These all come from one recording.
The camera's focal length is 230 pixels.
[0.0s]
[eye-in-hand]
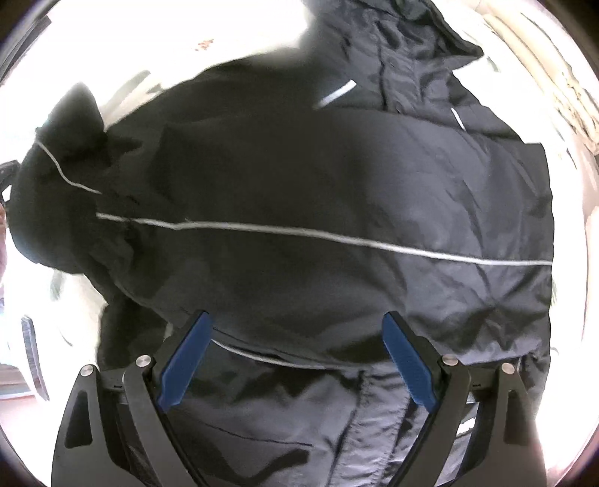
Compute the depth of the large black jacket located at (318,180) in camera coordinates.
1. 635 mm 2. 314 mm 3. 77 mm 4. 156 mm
4. 156 mm
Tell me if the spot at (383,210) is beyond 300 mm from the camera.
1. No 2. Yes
1. No
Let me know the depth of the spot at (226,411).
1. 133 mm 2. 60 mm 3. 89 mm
1. 133 mm
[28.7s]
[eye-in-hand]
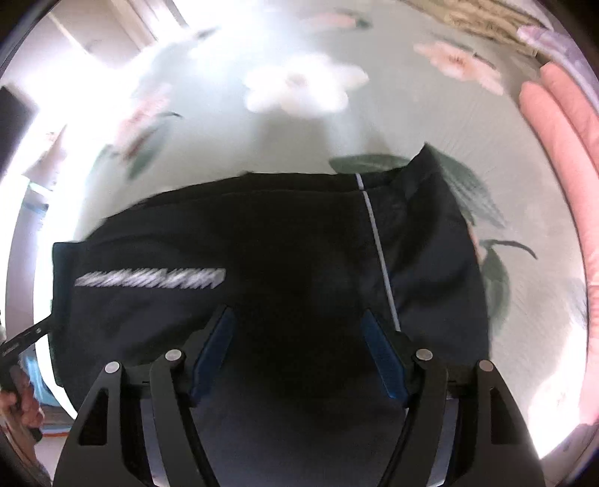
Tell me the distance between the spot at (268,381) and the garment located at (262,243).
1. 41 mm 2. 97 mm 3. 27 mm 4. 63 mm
2. 97 mm
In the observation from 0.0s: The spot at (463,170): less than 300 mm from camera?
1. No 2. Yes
2. Yes
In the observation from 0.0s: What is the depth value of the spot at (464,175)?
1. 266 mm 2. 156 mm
2. 156 mm
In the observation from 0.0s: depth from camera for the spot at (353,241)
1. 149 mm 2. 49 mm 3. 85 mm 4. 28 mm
1. 149 mm
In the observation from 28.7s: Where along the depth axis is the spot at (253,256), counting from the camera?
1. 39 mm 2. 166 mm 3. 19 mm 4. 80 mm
2. 166 mm
